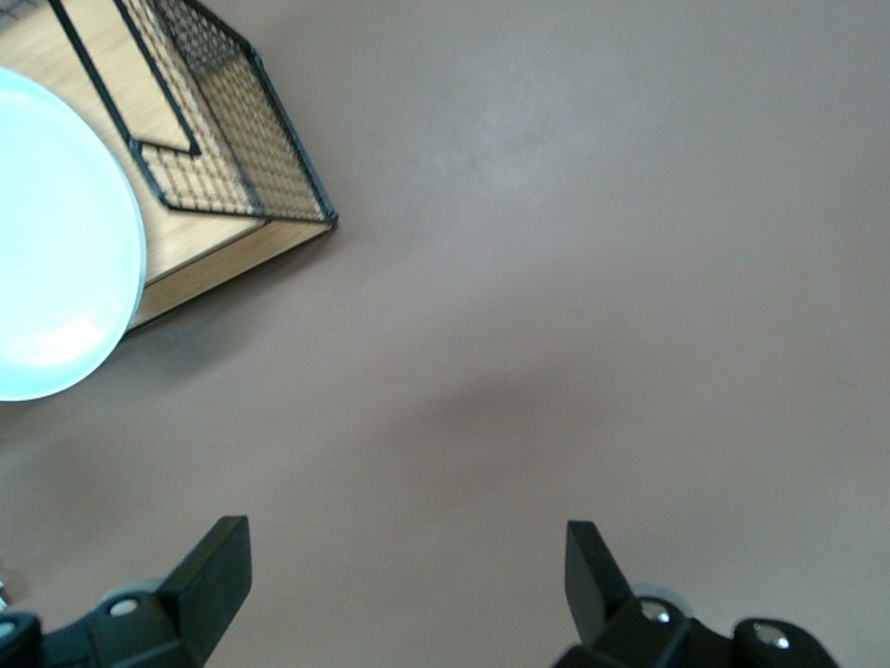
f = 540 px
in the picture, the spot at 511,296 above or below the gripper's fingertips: above
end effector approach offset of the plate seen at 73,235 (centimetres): 16.0
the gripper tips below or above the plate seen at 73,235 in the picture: below
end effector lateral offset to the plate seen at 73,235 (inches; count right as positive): -8.1
